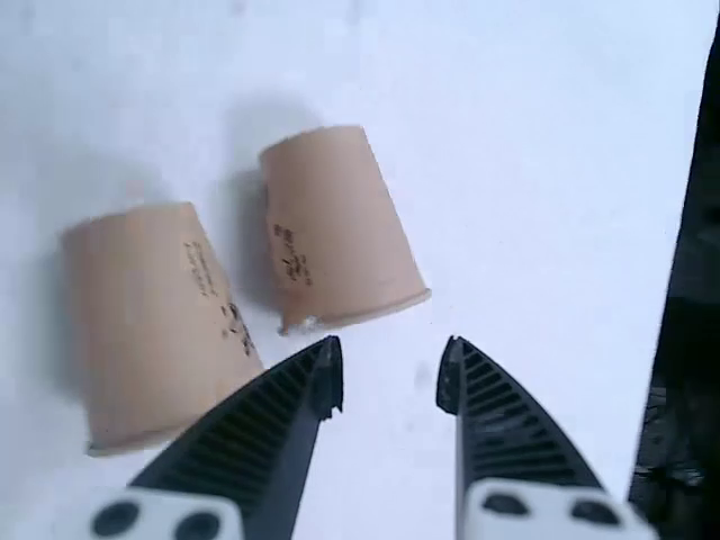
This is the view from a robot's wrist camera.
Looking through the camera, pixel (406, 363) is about 28.7 centimeters away.
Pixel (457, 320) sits 30.0 centimeters from the camera.
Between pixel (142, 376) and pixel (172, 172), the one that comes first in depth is pixel (142, 376).
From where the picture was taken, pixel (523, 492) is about 7.7 centimeters away.
